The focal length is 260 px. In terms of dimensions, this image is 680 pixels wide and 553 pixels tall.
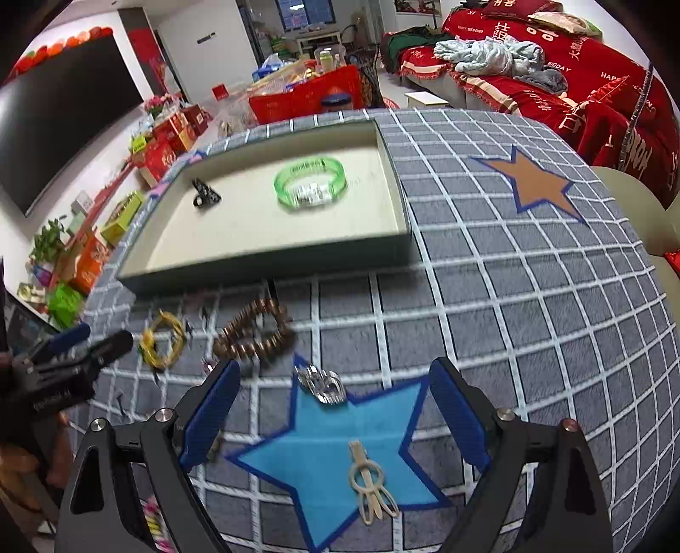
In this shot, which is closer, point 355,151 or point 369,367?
point 369,367

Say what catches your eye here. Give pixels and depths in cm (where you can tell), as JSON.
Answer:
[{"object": "cream hairpin", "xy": [369, 480], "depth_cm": 11.6}, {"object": "silver clip", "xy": [322, 385], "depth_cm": 15.3}, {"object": "brown bead bracelet", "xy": [254, 335]}, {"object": "blue star", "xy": [340, 438], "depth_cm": 13.6}]

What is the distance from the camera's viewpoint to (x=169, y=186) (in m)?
0.298

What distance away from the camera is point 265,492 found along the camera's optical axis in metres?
0.122

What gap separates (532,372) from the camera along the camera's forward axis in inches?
5.07

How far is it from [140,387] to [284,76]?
3.623ft

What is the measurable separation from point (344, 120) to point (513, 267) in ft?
1.124

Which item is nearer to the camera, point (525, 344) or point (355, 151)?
point (525, 344)

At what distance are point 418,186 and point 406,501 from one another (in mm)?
263

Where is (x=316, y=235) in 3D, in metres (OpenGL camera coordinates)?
(-0.014, 0.047, -0.220)

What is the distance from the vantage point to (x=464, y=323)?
0.518ft

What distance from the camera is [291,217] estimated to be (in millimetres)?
239

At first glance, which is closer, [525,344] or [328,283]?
[525,344]

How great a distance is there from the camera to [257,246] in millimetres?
227

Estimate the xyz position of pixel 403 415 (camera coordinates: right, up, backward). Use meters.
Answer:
(0.041, -0.072, -0.137)

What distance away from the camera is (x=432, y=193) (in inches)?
9.02

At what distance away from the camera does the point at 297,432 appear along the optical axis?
0.465ft

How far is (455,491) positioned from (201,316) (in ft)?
0.740
